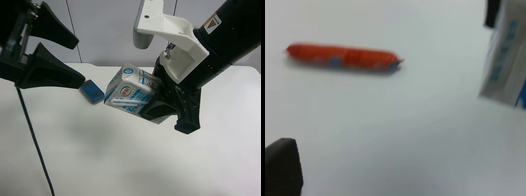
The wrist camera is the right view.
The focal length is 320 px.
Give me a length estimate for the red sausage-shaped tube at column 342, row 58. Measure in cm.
Around 16.6 centimetres long.
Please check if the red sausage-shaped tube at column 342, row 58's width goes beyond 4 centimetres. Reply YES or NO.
NO
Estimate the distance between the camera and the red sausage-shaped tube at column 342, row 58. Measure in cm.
Somewhere near 44.2 centimetres.
